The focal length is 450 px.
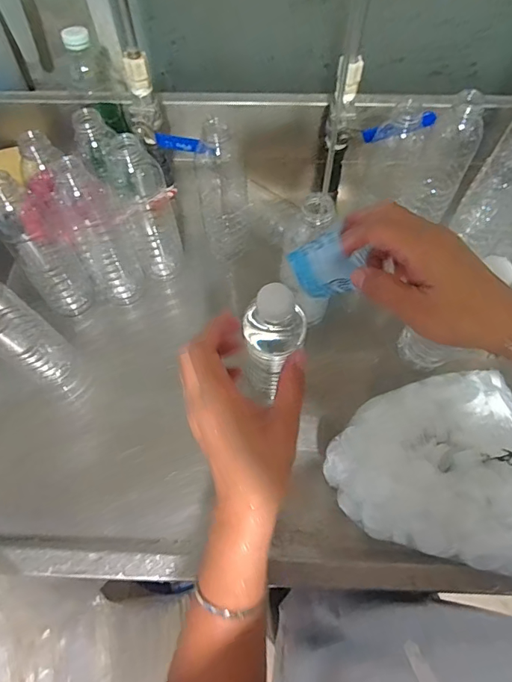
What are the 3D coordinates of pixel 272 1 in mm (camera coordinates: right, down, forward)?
(23, -474, 622)

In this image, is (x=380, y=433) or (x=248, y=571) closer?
(x=248, y=571)

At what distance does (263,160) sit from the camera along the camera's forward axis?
77.0 centimetres

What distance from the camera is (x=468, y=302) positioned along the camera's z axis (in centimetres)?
27.3

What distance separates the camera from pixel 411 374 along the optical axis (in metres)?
0.558

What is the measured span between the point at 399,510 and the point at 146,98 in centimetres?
54.8

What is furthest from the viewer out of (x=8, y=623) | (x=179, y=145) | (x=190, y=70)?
(x=190, y=70)

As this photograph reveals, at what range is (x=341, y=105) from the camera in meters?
0.545

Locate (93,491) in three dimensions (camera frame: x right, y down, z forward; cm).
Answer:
(-19.4, 17.9, 53.2)

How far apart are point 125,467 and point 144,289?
0.244 meters

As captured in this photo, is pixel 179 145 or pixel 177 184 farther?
pixel 177 184

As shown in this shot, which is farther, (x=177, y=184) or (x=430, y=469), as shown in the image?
(x=177, y=184)

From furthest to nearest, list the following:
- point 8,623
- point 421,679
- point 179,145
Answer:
point 179,145 → point 8,623 → point 421,679

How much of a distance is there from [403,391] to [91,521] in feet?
1.256

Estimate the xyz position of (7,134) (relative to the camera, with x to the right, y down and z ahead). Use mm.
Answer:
(-384, -320, 689)

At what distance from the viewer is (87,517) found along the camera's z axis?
508mm

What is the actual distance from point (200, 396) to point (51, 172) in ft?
1.110

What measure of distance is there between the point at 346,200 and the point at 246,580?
1.888 ft

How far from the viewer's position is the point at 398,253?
29.5 centimetres

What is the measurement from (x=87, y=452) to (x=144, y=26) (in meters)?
0.596

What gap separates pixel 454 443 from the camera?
487 mm

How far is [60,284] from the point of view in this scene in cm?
56.9

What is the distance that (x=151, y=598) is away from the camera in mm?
645
